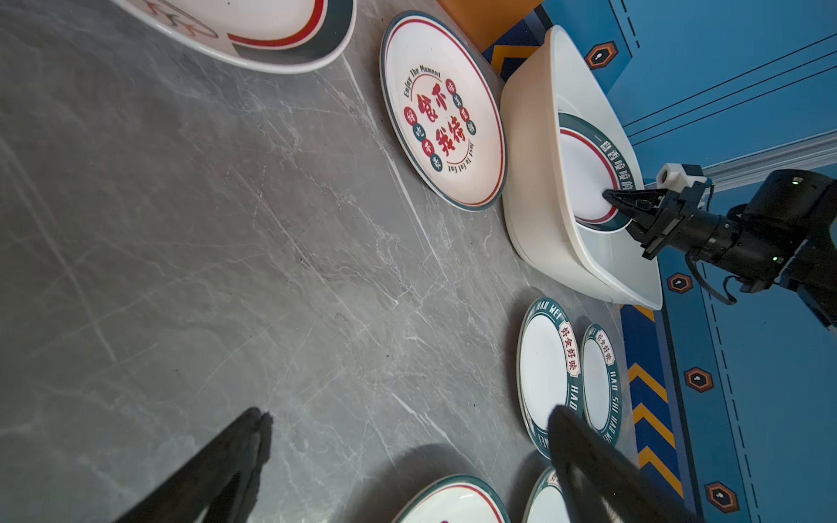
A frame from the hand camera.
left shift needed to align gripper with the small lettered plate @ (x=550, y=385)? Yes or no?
no
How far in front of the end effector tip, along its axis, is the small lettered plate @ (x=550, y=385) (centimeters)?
21.5 cm
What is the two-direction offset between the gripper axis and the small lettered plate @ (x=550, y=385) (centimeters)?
right: 19.5 cm and down: 23.3 cm
